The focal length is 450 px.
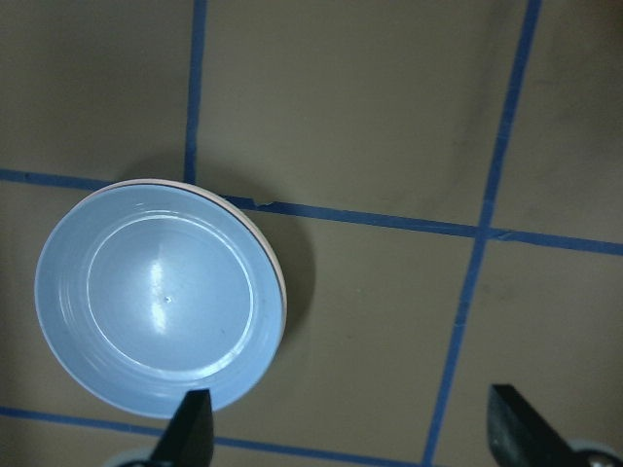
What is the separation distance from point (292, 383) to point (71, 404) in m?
0.221

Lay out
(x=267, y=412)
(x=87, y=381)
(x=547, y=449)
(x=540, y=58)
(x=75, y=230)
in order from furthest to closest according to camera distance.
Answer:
1. (x=267, y=412)
2. (x=87, y=381)
3. (x=75, y=230)
4. (x=540, y=58)
5. (x=547, y=449)

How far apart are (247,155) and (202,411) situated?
0.863 ft

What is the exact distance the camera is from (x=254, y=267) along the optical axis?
0.371 m

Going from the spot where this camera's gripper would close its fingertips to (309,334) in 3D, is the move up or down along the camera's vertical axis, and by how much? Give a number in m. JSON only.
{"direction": "down", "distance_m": 0.033}

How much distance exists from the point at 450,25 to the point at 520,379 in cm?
30.6

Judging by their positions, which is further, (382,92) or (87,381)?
(87,381)

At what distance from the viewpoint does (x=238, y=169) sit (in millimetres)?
373

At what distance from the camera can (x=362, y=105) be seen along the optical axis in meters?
0.354

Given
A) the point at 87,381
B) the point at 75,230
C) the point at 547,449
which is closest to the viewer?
the point at 547,449

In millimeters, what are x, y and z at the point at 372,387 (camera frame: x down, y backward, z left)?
(142, -416, -54)

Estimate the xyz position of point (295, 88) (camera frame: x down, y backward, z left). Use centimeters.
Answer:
(-11.4, -35.4, 1.4)

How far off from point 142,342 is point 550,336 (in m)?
0.361

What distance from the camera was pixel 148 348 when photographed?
0.411m

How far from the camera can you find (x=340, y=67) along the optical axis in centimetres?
34.8

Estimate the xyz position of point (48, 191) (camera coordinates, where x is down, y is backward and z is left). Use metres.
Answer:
(-0.036, -0.388, 0.228)

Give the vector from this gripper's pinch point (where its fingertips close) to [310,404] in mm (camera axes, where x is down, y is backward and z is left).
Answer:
(103, -266, 15)

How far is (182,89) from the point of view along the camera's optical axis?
1.179 feet

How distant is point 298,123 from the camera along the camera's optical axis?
0.360m

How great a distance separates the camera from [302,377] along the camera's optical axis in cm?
41.9

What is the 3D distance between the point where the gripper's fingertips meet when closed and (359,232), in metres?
0.229

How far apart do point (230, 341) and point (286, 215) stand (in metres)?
0.124

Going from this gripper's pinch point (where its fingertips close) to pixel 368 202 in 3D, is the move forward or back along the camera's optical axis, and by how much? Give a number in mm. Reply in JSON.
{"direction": "forward", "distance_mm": 213}

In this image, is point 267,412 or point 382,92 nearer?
point 382,92

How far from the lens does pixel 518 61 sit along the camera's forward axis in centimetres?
33.9

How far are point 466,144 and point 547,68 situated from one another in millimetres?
79

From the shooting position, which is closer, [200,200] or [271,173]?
[200,200]
